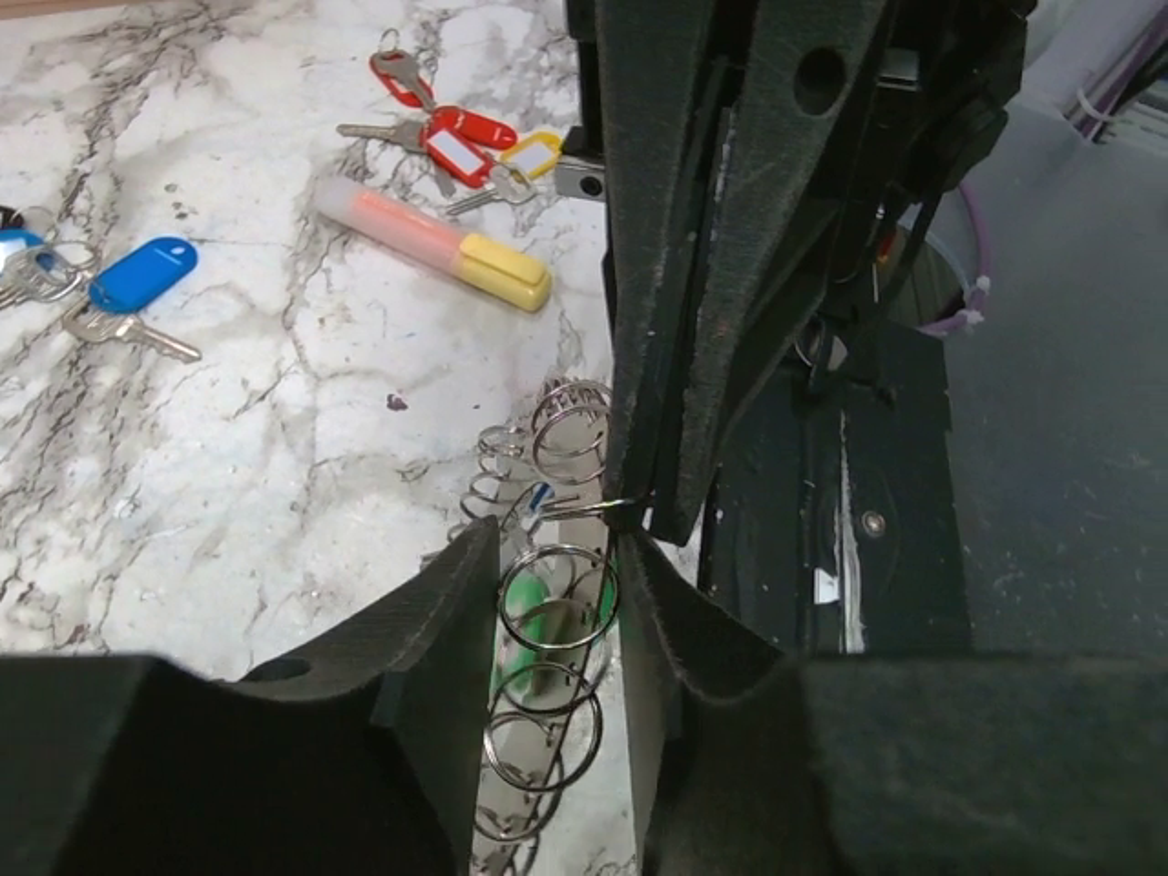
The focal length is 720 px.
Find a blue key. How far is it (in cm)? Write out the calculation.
Position in the image: (135, 281)
Endpoints: (98, 305), (191, 243)
Size in the image = √((191 - 98)² + (305 - 243)²) = 112 px
Physical size ≈ 4.8 cm
Depth = focal length · physical size / size in the image = 720 · 4.8 / 112 = 30.9 cm
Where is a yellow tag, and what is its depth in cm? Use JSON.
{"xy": [533, 156], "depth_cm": 40.2}
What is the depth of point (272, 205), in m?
0.341
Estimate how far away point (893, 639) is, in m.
0.302
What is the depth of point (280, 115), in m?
0.372
